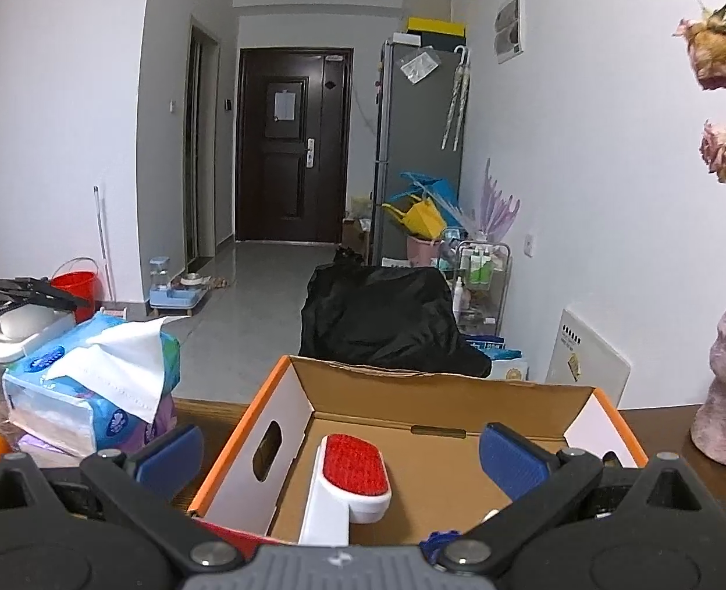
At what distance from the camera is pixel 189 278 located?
2913mm

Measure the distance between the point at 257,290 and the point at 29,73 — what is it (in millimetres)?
2311

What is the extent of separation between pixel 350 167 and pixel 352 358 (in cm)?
344.3

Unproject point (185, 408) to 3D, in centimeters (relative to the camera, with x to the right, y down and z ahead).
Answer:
(-19.6, 12.4, 44.1)

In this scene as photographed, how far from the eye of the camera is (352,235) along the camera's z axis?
426.4 centimetres

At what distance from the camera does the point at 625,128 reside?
3.317ft

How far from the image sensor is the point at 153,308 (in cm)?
253.4

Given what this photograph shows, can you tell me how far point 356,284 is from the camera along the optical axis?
1.448 metres

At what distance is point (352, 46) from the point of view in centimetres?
400.5

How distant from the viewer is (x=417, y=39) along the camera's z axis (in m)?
2.520

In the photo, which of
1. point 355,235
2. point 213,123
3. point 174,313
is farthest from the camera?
point 355,235

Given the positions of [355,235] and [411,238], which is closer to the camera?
[411,238]

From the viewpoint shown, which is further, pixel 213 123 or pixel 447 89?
pixel 213 123

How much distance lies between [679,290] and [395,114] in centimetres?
225.3

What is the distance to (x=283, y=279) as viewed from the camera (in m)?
3.367

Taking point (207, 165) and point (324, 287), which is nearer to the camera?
point (324, 287)

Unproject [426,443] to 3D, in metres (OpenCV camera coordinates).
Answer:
(0.065, 0.149, 0.419)

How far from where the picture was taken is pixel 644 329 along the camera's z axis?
0.939 m

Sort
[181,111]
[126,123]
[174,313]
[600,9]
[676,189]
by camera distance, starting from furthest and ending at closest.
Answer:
[181,111] > [174,313] > [126,123] > [600,9] > [676,189]

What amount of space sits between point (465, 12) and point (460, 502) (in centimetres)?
321.7

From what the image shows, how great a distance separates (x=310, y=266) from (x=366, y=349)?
2.466 meters

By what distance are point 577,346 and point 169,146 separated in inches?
109.97

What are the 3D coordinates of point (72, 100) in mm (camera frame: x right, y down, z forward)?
(-1745, -1221, 2028)
